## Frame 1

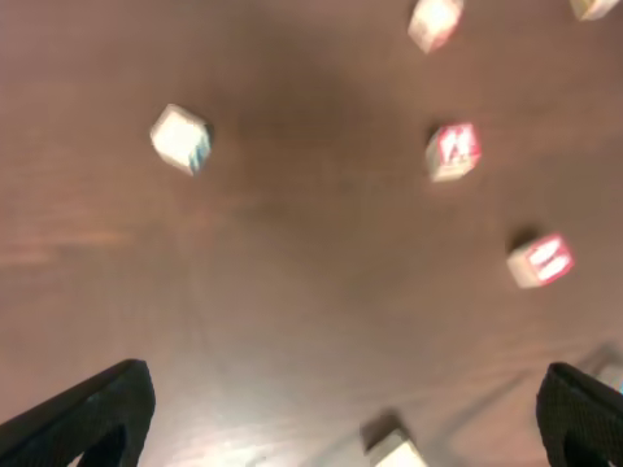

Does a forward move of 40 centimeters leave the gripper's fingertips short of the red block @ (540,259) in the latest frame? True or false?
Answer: False
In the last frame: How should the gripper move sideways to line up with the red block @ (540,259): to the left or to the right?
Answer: Right
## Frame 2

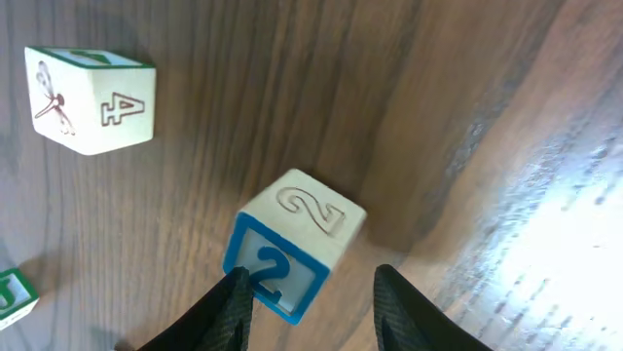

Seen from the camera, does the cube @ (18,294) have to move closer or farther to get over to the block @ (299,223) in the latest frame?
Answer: Closer
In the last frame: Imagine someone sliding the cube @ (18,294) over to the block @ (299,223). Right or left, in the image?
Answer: Right
